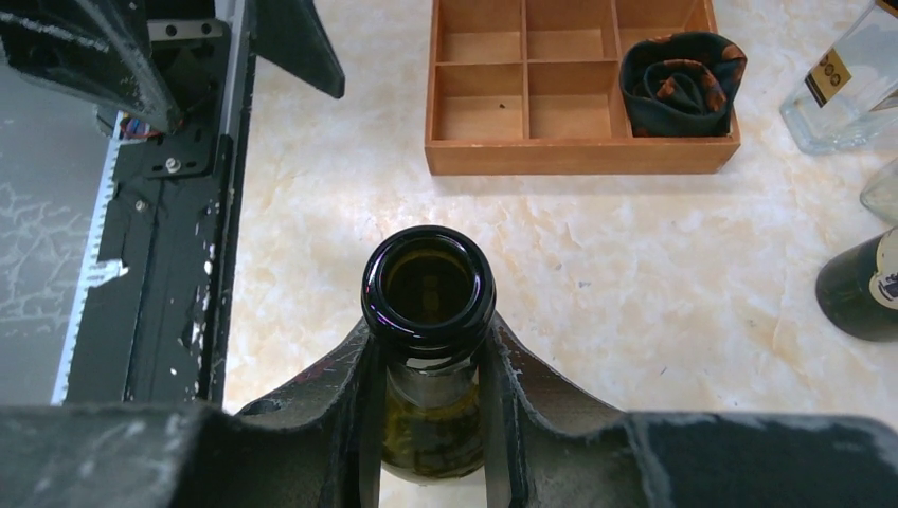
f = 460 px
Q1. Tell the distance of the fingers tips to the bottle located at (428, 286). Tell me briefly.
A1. Distance from the claw tips to the bottle located at (428, 286) is estimated at 4.1 centimetres.

